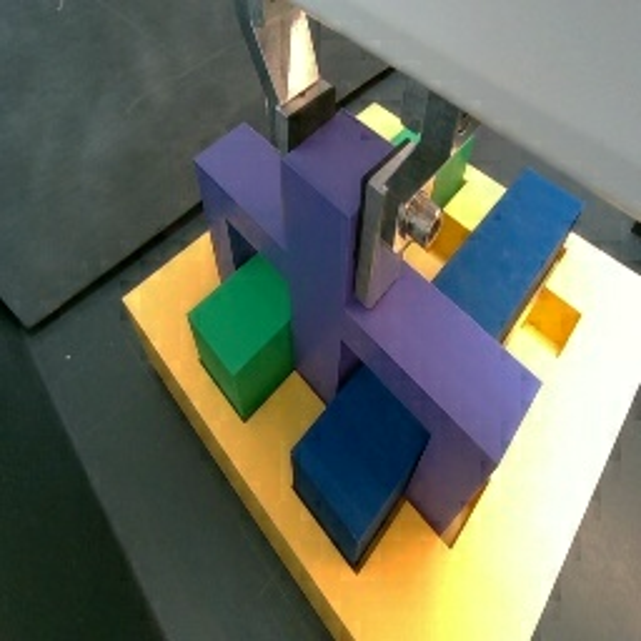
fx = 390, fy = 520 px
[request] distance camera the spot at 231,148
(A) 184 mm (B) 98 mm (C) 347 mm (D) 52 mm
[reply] A
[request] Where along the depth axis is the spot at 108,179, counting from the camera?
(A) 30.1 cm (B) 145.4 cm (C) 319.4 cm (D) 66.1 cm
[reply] A
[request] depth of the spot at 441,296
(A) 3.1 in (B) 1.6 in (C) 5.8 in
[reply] C
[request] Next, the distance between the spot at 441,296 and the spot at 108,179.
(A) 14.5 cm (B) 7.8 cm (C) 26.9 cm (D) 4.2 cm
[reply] C
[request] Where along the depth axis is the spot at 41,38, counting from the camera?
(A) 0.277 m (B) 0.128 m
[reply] A
